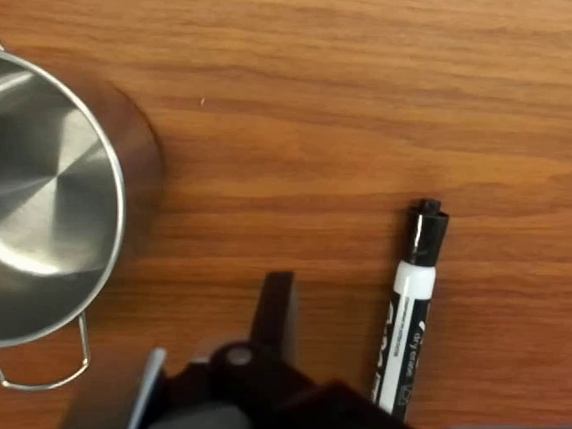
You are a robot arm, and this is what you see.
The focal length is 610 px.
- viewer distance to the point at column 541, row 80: 26.2 cm
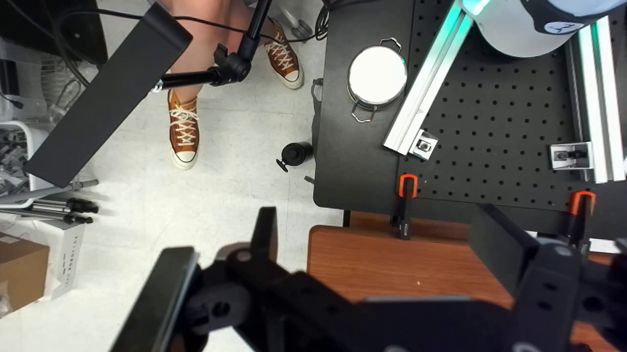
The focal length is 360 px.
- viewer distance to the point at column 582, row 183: 57.3 cm
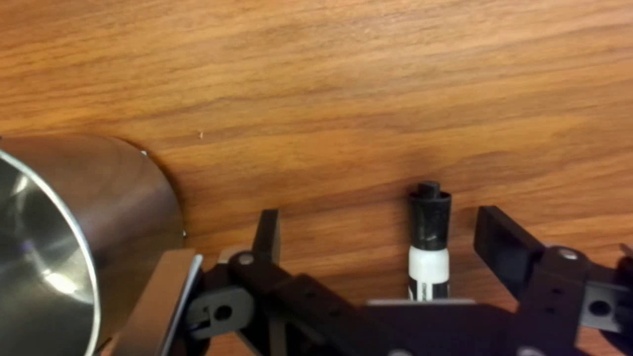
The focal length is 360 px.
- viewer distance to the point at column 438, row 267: 16.1 cm
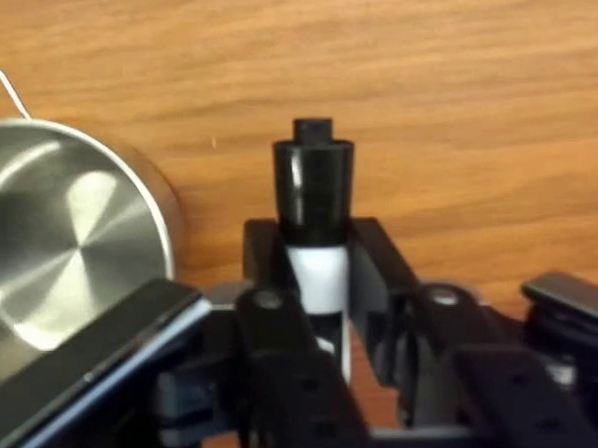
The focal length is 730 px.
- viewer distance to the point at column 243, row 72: 28.8 cm
